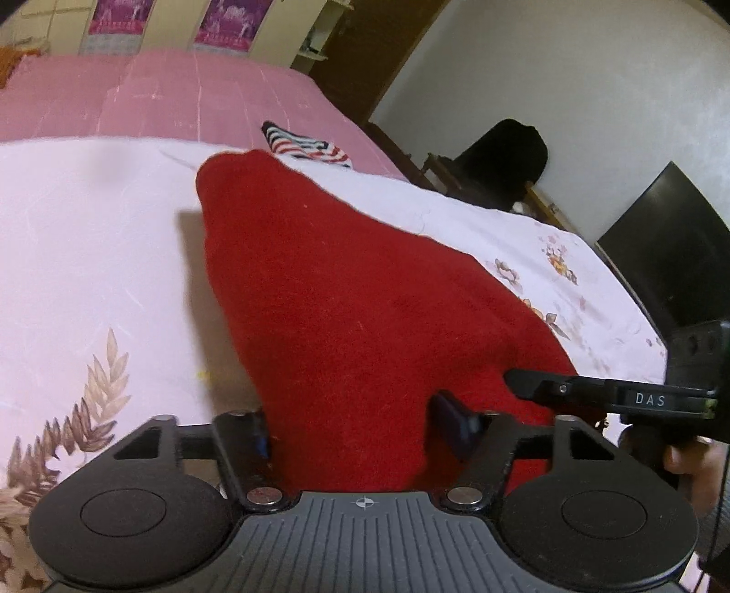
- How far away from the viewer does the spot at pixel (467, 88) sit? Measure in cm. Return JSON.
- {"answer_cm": 223.5}
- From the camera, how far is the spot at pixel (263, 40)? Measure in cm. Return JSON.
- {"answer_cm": 157.4}
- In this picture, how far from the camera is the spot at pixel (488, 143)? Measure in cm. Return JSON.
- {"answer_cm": 205.1}
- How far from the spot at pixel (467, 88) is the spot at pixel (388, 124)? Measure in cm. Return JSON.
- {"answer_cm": 95.6}
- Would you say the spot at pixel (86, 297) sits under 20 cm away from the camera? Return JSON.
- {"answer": true}
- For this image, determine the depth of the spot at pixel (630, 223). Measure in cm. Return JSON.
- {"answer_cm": 138.2}
